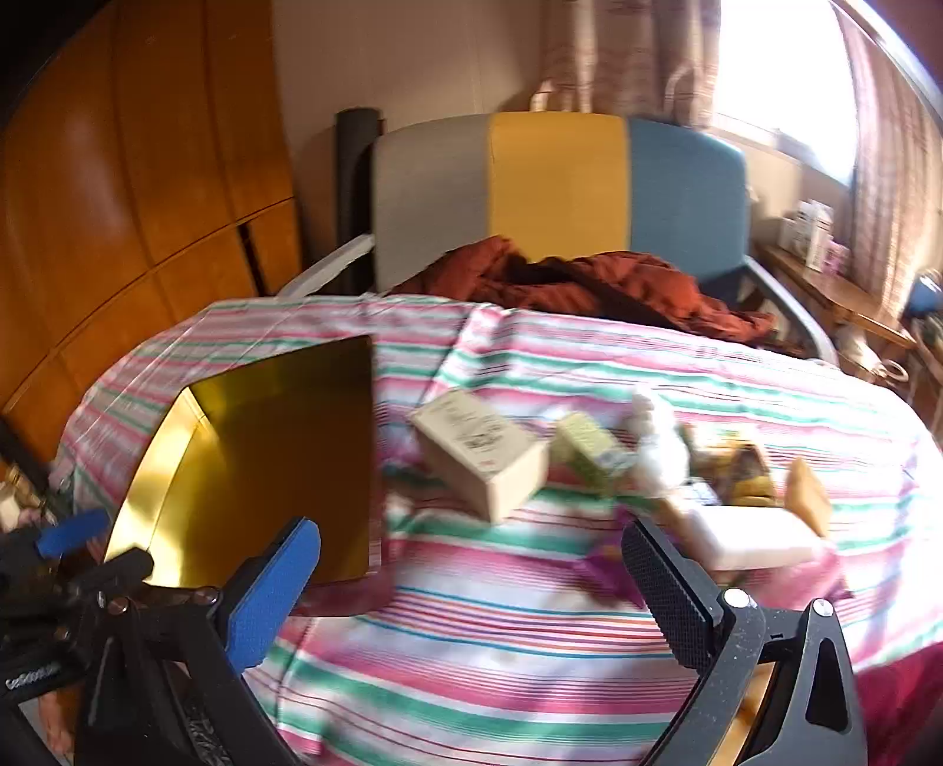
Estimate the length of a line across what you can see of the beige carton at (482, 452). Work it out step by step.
Physical size ≈ 10.9 cm
Edge pixels: (424, 403), (532, 495)
Size in pixels = √((532 − 424)² + (495 − 403)²) = 142 px
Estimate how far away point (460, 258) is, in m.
0.63
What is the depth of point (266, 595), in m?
0.07
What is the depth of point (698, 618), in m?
0.06
